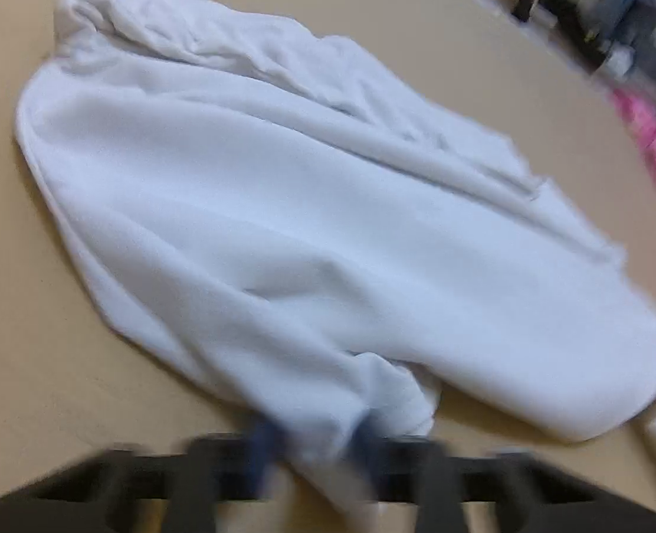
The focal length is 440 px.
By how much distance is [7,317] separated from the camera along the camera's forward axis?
150 millimetres

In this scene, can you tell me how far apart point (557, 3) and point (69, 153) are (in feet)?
6.794

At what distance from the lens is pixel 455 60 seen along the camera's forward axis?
19.39 inches

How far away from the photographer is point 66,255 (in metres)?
0.170

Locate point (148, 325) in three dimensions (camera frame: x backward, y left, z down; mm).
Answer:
(-158, 69, 22)

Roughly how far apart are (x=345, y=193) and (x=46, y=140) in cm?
15.5

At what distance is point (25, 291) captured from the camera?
0.160 metres

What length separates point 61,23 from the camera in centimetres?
22.9

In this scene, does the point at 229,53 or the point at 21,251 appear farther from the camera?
the point at 229,53

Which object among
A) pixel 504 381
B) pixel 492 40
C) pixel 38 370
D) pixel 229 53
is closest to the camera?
pixel 38 370

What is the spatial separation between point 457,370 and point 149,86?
0.709 ft

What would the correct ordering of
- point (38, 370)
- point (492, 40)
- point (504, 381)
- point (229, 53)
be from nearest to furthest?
point (38, 370) → point (504, 381) → point (229, 53) → point (492, 40)

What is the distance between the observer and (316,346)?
158 millimetres

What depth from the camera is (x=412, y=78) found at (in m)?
0.402

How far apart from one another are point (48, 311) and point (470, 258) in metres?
0.201

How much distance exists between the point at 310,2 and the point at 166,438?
473mm

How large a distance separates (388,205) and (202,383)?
0.122 m

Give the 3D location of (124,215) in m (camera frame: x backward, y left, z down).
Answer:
(-0.170, 0.084, -0.023)

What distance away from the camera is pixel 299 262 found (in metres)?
0.172

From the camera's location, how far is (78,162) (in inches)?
7.17

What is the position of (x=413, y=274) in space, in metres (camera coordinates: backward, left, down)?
(-0.204, -0.040, 0.004)

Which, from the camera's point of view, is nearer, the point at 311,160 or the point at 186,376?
the point at 186,376

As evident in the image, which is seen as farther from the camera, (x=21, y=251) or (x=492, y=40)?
(x=492, y=40)
